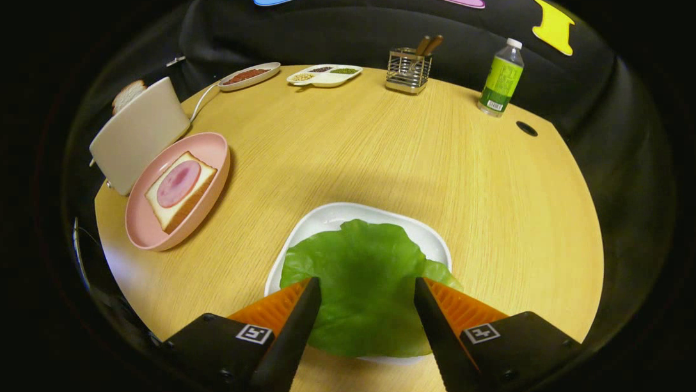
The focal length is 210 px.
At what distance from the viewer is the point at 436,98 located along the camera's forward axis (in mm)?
366

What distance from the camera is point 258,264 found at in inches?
6.39

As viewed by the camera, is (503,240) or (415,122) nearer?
(503,240)

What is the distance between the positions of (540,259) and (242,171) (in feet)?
1.204

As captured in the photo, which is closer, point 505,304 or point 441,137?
point 505,304

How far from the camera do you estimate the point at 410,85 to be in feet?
1.151

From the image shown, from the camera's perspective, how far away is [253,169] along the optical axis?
0.791ft

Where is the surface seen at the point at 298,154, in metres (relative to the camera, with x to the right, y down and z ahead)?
(-0.063, -0.059, 0.254)

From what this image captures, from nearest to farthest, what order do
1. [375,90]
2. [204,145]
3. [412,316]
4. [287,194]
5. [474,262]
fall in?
1. [412,316]
2. [474,262]
3. [287,194]
4. [204,145]
5. [375,90]

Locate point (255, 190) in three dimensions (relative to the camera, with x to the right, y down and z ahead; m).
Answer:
(-0.103, -0.007, 0.218)

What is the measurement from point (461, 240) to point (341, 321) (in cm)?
13.0

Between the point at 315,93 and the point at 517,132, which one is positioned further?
the point at 315,93

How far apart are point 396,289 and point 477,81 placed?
0.637 metres

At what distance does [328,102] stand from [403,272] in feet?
1.143

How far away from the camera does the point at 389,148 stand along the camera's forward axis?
0.834 ft

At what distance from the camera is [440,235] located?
0.173 metres

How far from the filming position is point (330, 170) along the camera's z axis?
233mm

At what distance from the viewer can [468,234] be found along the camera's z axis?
0.561 ft

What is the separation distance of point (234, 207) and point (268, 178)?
5.5cm

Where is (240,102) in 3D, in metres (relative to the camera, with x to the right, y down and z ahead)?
(-0.261, -0.250, 0.401)

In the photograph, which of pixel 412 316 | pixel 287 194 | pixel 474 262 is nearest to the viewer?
pixel 412 316

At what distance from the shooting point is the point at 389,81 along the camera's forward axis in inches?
14.48

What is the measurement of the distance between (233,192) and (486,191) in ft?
0.960
